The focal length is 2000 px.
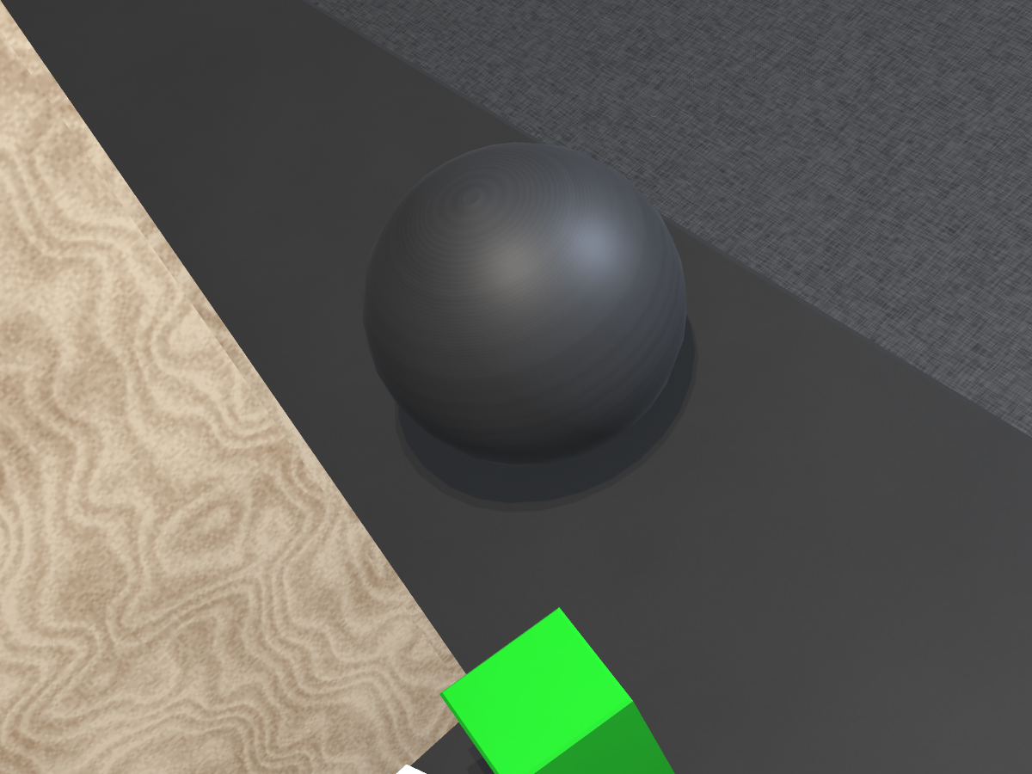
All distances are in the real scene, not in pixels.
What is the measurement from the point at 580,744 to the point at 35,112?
157 millimetres

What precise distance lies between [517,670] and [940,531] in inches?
3.85

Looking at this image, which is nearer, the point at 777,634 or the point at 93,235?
the point at 93,235

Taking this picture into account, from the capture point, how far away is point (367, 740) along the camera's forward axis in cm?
41.2

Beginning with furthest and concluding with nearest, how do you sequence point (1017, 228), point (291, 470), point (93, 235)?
point (1017, 228) > point (291, 470) > point (93, 235)

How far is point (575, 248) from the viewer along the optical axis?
412 millimetres

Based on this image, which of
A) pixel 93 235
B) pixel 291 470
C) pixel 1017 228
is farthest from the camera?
pixel 1017 228

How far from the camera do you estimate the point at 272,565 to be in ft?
1.208

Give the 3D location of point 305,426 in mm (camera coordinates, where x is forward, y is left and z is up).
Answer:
(494, 52, -10)

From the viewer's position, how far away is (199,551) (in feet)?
1.165

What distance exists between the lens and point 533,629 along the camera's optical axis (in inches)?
15.30

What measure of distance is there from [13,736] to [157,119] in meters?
0.275

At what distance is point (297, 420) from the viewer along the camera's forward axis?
19.54 inches

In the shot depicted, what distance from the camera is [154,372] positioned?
32.8cm

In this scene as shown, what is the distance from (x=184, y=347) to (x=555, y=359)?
0.104 meters

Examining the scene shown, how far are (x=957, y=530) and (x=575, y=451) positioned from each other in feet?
0.270

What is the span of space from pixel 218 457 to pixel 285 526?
0.025 m

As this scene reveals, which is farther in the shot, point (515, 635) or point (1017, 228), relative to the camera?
point (1017, 228)

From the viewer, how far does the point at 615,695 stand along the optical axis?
37.4 cm

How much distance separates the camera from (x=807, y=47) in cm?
162.8

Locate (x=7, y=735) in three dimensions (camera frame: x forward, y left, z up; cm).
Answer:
(34.9, 8.9, -6.1)

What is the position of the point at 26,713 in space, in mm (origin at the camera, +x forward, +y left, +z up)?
(349, 85, -57)
